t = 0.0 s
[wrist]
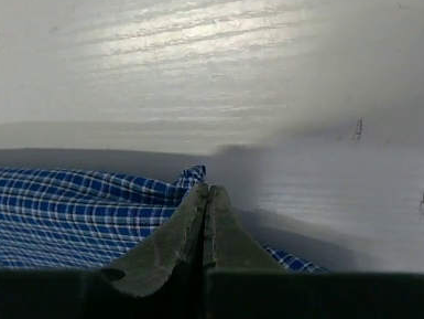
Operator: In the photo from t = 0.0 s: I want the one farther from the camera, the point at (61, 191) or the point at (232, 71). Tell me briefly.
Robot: The point at (61, 191) is further away.
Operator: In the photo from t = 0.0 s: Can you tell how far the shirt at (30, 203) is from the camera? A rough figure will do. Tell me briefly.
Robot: 20 cm or so.
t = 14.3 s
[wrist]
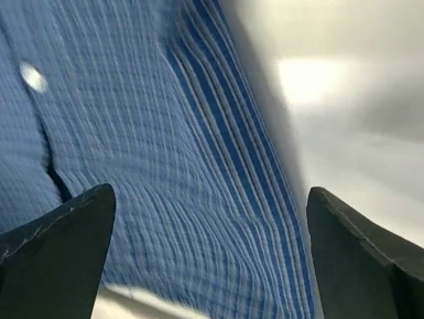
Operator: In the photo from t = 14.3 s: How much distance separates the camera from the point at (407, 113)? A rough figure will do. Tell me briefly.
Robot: It's about 15 cm away.
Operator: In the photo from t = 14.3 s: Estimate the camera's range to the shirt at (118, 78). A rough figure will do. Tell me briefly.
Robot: I'd say 21 cm.
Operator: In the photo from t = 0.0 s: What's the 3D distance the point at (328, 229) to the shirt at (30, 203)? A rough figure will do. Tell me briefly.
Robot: approx 13 cm
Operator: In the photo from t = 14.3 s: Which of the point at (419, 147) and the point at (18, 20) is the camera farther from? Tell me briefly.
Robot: The point at (18, 20), it's more distant.
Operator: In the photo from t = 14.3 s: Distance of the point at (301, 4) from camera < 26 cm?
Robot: Yep.
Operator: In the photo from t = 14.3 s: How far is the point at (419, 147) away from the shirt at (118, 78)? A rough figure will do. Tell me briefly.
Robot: Around 14 cm, point to point.
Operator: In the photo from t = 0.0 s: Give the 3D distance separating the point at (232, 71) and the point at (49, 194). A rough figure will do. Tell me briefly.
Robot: They're about 10 cm apart.
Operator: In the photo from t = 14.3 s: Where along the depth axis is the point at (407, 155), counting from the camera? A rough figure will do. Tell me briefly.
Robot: I'd estimate 16 cm.
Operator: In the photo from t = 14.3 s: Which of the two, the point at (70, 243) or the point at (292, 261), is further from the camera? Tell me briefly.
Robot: The point at (292, 261) is further.
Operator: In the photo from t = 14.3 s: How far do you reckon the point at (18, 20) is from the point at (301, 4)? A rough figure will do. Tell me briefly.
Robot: It's about 16 cm.
